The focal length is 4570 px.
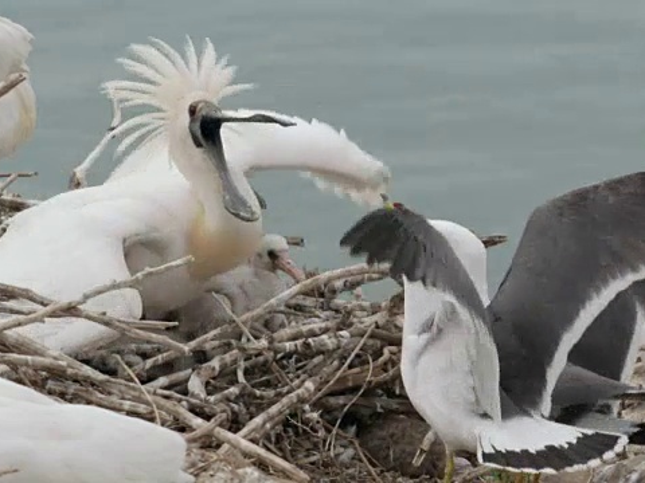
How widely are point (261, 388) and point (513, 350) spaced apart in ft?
7.40

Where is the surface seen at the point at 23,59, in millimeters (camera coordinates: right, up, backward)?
(-1354, 824, -20693)

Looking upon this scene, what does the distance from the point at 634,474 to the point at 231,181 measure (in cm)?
229

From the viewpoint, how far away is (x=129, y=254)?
1732 cm

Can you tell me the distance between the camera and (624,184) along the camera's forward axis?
1466 centimetres

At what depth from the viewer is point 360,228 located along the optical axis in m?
12.8

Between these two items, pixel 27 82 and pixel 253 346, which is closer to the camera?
pixel 253 346

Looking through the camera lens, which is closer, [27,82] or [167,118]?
[167,118]

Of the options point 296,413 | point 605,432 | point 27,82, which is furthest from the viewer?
point 27,82

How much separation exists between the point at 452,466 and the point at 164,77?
11.5 feet

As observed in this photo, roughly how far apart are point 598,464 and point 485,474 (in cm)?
311

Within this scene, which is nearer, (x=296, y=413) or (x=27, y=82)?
(x=296, y=413)

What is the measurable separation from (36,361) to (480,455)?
158cm

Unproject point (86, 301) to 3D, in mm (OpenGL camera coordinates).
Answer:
(-756, -192, -14644)

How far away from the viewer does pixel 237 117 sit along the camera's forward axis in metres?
17.4

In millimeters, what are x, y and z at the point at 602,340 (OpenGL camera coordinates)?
(943, -332, -15372)

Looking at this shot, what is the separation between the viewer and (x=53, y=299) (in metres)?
15.8

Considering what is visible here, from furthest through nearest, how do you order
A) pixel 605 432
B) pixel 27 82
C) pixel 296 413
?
pixel 27 82
pixel 296 413
pixel 605 432

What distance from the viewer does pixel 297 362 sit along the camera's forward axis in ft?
55.7

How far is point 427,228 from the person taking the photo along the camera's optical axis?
1328 cm

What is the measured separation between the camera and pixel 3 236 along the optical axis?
55.6 ft

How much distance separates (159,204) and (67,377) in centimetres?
246

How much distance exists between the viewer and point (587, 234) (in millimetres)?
14552
